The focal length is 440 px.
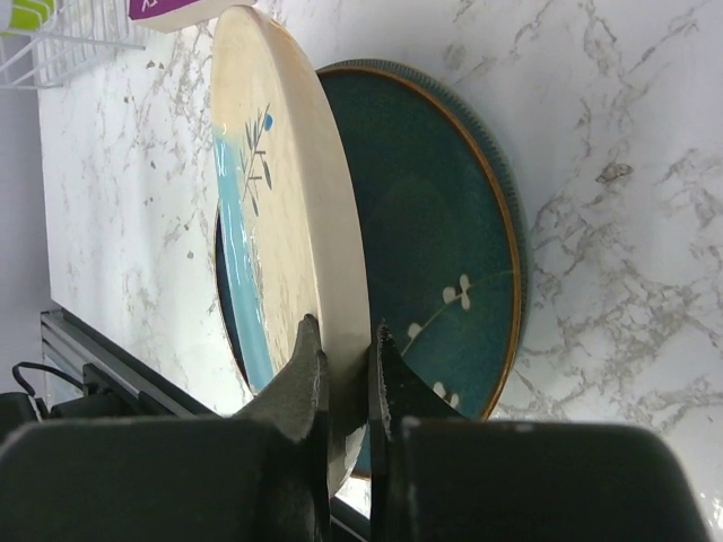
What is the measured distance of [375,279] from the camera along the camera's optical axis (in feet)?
0.783

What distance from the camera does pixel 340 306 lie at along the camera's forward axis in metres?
0.113

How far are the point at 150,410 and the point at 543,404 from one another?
42.7cm

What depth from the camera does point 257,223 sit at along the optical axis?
0.719ft

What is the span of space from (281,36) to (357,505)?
280mm

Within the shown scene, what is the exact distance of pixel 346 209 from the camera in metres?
0.116

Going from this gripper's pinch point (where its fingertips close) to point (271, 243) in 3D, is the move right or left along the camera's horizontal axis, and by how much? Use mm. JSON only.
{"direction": "left", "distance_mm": 39}

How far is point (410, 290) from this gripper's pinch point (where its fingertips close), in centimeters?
8.0

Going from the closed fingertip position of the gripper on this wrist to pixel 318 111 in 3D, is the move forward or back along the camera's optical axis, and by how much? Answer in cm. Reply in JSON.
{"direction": "back", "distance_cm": 2.3}

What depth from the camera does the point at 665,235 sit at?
0.169 meters

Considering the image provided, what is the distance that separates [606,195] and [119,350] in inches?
21.49

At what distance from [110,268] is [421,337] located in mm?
449

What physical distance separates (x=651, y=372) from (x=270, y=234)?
0.567 ft

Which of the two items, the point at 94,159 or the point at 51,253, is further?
the point at 51,253

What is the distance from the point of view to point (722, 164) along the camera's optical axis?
15.7 cm

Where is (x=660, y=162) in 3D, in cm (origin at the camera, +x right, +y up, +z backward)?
(11.6, 4.2, -16.8)

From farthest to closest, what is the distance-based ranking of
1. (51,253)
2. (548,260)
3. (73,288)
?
(51,253)
(73,288)
(548,260)

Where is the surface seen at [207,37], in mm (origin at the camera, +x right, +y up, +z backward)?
(-121, 186, -348)

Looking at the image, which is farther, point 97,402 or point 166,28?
point 97,402

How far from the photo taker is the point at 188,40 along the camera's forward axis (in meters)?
0.366

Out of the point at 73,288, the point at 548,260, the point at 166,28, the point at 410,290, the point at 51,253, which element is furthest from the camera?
the point at 51,253

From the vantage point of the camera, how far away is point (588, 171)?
0.185m

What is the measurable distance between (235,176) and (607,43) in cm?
18.0

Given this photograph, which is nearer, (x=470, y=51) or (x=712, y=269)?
(x=712, y=269)

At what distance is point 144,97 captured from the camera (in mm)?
425

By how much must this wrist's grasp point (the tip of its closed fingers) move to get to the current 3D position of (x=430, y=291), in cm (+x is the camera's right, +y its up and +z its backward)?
(3.6, 1.1, -6.4)

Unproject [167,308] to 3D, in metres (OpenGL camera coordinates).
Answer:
(-0.191, -0.037, -0.439)
